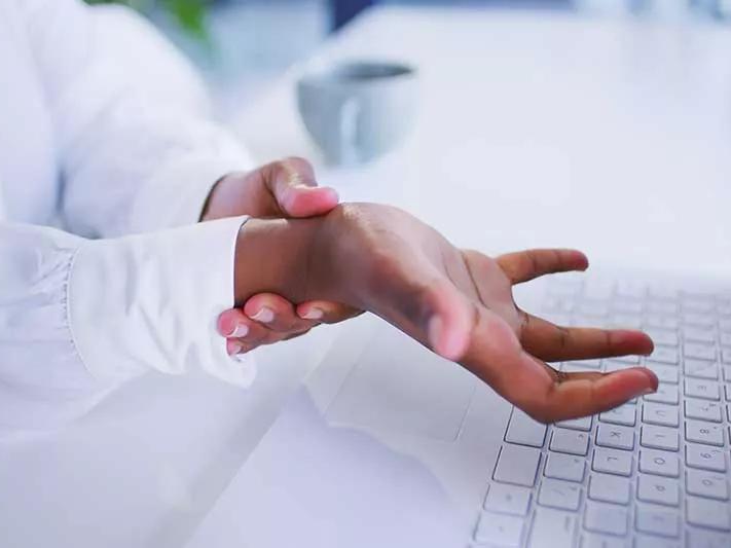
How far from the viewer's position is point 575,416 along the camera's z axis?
42 centimetres

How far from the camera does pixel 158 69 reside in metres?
1.08

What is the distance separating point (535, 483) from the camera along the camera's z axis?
0.43 m

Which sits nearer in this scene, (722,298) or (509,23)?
(722,298)

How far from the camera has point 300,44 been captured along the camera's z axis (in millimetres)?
2980

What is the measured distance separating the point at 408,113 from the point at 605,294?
1.03 feet

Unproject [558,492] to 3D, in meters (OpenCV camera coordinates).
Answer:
(0.09, 0.10, 0.42)

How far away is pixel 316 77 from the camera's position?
860 mm

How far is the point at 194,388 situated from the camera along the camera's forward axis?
53cm

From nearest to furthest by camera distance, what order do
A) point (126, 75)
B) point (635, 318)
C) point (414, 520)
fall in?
point (414, 520)
point (635, 318)
point (126, 75)

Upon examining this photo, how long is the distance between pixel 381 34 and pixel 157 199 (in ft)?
2.29

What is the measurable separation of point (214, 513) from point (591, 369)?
0.24 meters

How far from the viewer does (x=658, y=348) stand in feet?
1.79

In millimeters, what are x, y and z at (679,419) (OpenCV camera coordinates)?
(164, 77, 475)

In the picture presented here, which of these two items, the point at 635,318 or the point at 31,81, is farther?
the point at 31,81

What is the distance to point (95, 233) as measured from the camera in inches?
29.4

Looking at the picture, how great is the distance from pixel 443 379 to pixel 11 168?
0.38 m

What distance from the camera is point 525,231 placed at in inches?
28.9

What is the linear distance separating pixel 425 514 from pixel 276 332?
14 cm

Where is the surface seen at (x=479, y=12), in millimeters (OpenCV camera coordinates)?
(182, -417, 1444)

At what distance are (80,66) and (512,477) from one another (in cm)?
54

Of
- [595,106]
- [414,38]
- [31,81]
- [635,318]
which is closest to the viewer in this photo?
[635,318]

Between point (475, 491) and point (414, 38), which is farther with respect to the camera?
point (414, 38)
